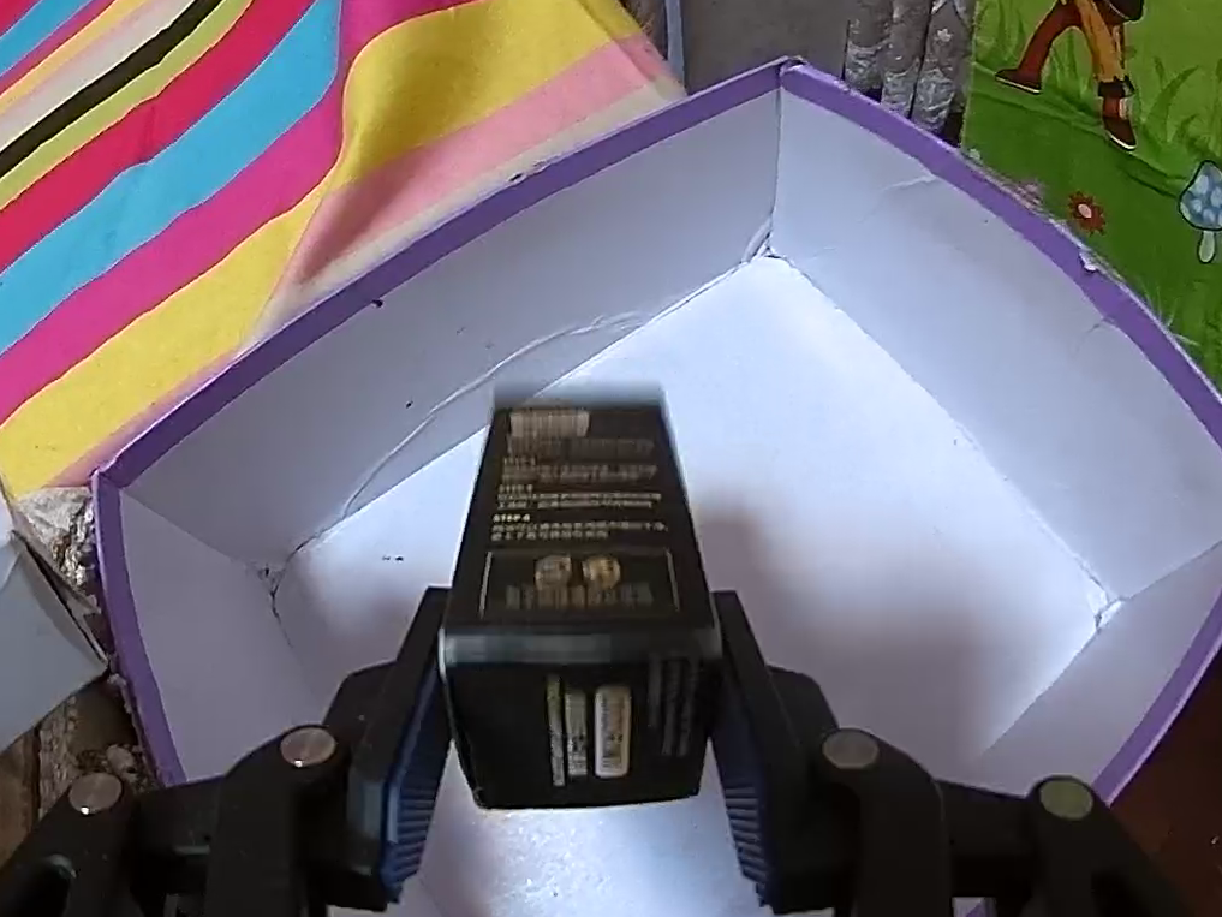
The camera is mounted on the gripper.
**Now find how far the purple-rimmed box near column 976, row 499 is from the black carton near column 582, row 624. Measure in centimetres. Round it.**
24 centimeters.

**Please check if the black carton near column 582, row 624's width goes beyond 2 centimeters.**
Yes.

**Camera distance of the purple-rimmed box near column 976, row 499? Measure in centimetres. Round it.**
27 centimeters.

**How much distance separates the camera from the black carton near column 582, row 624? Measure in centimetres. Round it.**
9 centimeters.

